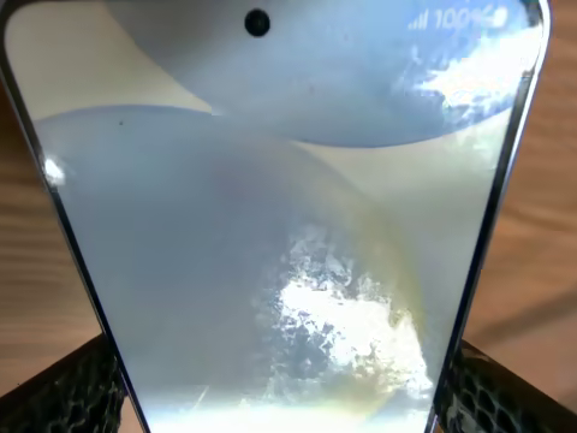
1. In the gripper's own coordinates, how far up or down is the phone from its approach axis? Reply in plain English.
To bring the jaws onto the phone vertically in the wrist view, the gripper should travel 5.7 cm up.
